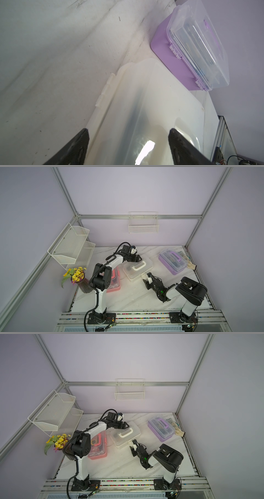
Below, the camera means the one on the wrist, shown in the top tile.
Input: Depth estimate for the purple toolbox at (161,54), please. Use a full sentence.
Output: The purple toolbox at (161,54) is at a depth of 11.6 inches.
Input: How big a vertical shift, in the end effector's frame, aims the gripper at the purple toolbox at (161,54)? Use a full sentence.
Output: Aligning the fingers with the purple toolbox at (161,54), as seen in the wrist camera, takes a vertical move of 1.1 inches up.
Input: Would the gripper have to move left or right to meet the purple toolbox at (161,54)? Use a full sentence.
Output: To grasp the purple toolbox at (161,54), the jaws have to slide right.
